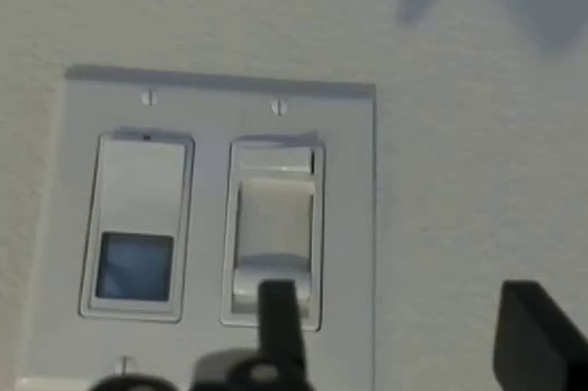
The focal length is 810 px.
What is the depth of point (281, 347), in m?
0.14
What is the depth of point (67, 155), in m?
0.28
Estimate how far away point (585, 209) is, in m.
0.29
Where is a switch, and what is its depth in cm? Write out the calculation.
Position in the image: (279, 166)
Edge pixels: (227, 232), (322, 236)
Size in the image = √((322 - 227)² + (236 - 232)²) = 95 px
Actual size ≈ 3.2 cm
Distance = focal length × actual size / size in the image = 810 × 3.2 / 95 = 27.3 cm
